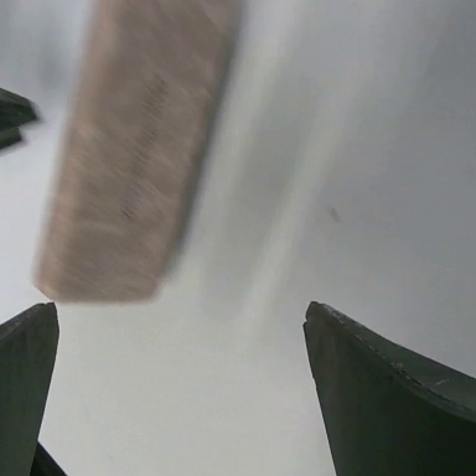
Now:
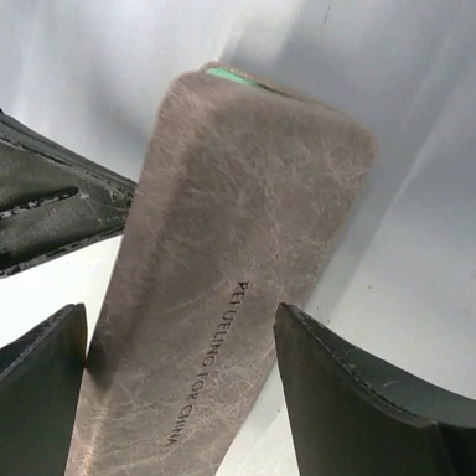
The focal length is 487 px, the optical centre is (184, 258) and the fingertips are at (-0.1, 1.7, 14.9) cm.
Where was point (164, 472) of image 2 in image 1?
[123, 250]
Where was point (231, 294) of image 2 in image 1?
[152, 87]
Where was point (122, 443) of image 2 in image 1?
[92, 198]
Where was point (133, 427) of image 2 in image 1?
[98, 184]
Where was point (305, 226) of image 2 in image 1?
[193, 46]
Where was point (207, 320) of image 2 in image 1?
[139, 104]
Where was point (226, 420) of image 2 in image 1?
[164, 212]
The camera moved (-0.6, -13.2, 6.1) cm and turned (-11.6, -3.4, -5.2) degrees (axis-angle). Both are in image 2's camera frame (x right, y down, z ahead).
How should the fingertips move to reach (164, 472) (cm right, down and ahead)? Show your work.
Same point in image 1: (123, 250)
Lens distortion: small
Corrected for the turn = (123, 250) rotated by (11.6, 3.4, 5.2) degrees = (157, 146)
Shift in y = 146 - 472 = -326 px
Pixels from centre = 146 - 258 = -112 px
Depth = (focal length * move down - pixels from centre * move ahead) / shift = (487 * (-13.2) - (-112) * 6.1) / (-326) = (-6428.4 - (-683.2)) / (-326) = -5745.2 / (-326) = 17.6 cm
Right of the camera = (x - centre x) * depth / focal length = (164 - 184) * 17.6 / 487 = -0.7 cm
Down from the camera = (y - centre y) * depth / focal length = (472 - 258) * 17.6 / 487 = 7.7 cm
From the fingertips = (right, down, depth) - fingertips = (-0.7, 7.7, 17.6) - (-0.1, 1.7, 14.9) = (-0.6, 6.0, 2.7) cm
Would the fingertips close on that exact spot? no
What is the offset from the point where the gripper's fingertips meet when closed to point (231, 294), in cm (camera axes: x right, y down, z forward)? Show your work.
Same point in image 1: (152, 87)
Lens distortion: small
Corrected for the turn = (152, 87) rotated by (11.6, 3.4, 5.2) degrees = (201, -35)
Shift in y = -35 - 294 = -329 px
Pixels from centre = -35 - 258 = -293 px
Depth = (focal length * move down - pixels from centre * move ahead) / shift = (487 * (-13.2) - (-293) * 6.1) / (-329) = (-6428.4 - (-1787.3)) / (-329) = -4641.1 / (-329) = 14.1 cm
Right of the camera = (x - centre x) * depth / focal length = (231 - 184) * 14.1 / 487 = 1.4 cm
Down from the camera = (y - centre y) * depth / focal length = (294 - 258) * 14.1 / 487 = 1.0 cm
From the fingertips = (right, down, depth) - fingertips = (1.4, 1.0, 14.1) - (-0.1, 1.7, 14.9) = (1.5, -0.7, -0.8) cm
Would the fingertips close on that exact spot? maybe
